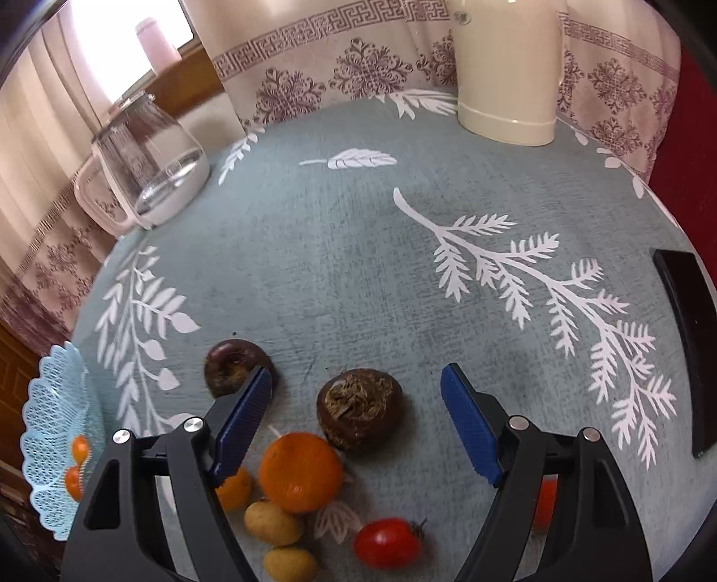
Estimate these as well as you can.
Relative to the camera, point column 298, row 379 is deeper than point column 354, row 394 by 0.033m.
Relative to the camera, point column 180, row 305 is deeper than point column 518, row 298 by 0.069m.
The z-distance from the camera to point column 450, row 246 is 0.172m.
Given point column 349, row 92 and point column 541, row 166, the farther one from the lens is point column 349, row 92.
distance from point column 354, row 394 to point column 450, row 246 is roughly 0.112m
